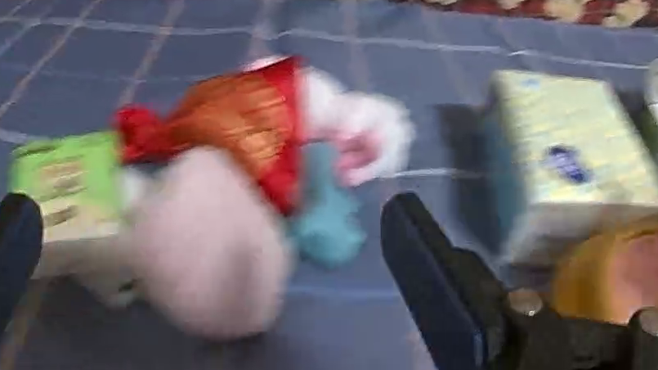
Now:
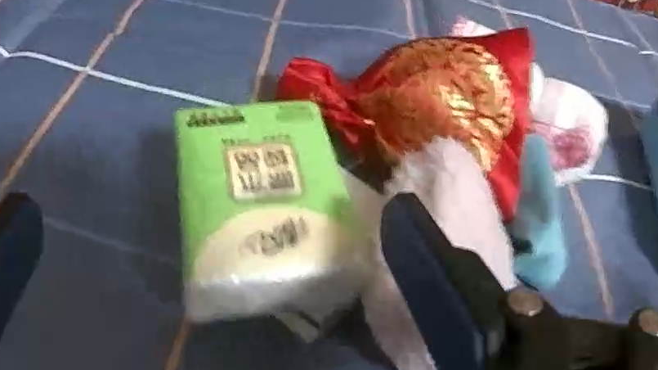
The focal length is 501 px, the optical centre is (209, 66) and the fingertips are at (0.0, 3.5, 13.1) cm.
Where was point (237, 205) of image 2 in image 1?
[40, 201]
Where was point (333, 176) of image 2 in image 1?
[106, 177]
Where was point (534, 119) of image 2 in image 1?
[321, 128]
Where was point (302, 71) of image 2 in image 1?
[130, 114]
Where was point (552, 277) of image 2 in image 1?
[338, 255]
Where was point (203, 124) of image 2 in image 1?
[30, 153]
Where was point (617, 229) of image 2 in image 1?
[438, 213]
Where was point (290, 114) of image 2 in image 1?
[91, 142]
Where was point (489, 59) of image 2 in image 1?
[262, 84]
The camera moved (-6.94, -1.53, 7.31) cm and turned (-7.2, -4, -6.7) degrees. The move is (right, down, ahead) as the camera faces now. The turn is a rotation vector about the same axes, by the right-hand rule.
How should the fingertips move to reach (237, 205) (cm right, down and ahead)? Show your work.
In image 1: (40, 201)
Lens distortion: too large to triangulate
Estimated depth ≈ 13.3 cm
Right of the camera = (x - centre x) * depth / focal length = (237 - 209) * 13.3 / 501 = 0.7 cm
Down from the camera = (y - centre y) * depth / focal length = (205 - 66) * 13.3 / 501 = 3.7 cm
From the fingertips = (right, down, depth) - fingertips = (0.7, 3.7, 13.3) - (0.0, 3.5, 13.1) = (0.7, 0.2, 0.2) cm
Is that point where the fingertips would close? yes
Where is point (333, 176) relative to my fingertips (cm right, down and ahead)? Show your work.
In image 1: (106, 177)
Lens distortion: small
Without the rotation = (106, 177) rotated by (7.2, 4, 6.7) degrees = (135, 101)
Disparity in x = 135 - 333 = -198 px
Pixels from centre = 135 - 209 = -74 px
Depth = (focal length * move right - pixels from centre * move ahead) / disparity = (501 * (-6.94) - (-74) * 7.31) / (-198) = (-3476.94 - (-540.94)) / (-198) = -2936 / (-198) = 14.8 cm
Right of the camera ≈ 3.8 cm
Down from the camera ≈ 3.4 cm
From the fingertips = (right, down, depth) - fingertips = (3.8, 3.4, 14.8) - (0.0, 3.5, 13.1) = (3.8, -0.1, 1.7) cm
Is that point where the fingertips would close? no
